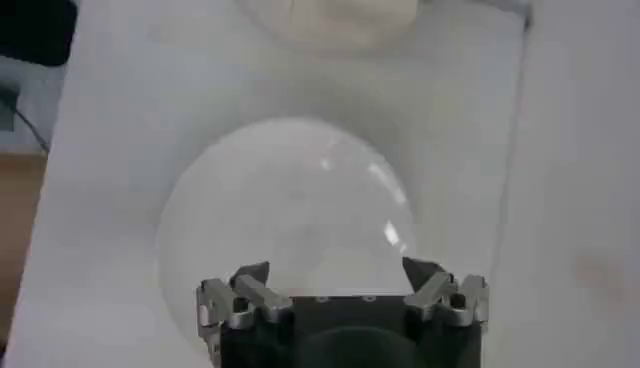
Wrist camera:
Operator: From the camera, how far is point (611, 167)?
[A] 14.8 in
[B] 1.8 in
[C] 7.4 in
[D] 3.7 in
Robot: A
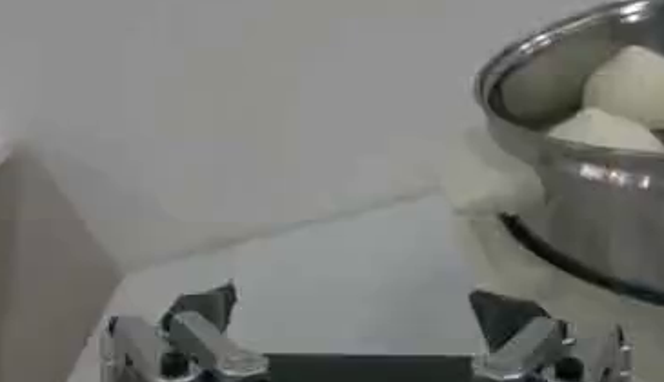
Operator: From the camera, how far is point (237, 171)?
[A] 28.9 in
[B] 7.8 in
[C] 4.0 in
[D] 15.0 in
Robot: A
